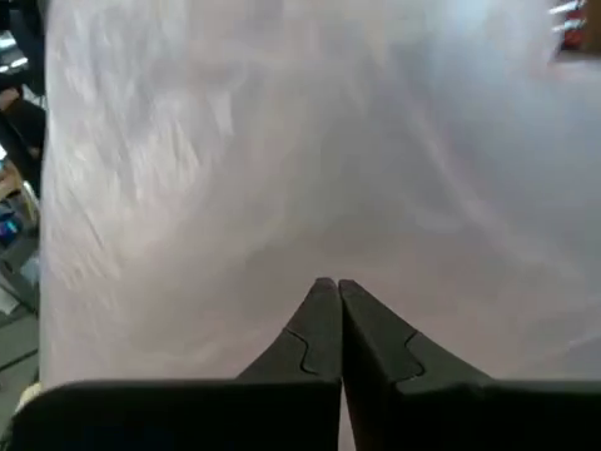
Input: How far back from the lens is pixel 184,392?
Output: approximately 0.034 m
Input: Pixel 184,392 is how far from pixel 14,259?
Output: approximately 2.676 m
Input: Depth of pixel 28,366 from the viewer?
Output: approximately 2.438 m
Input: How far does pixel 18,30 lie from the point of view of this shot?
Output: approximately 0.288 m
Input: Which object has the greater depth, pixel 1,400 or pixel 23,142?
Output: pixel 1,400
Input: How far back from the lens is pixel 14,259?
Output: approximately 2.212 m
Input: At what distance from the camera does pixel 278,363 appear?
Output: approximately 0.062 m
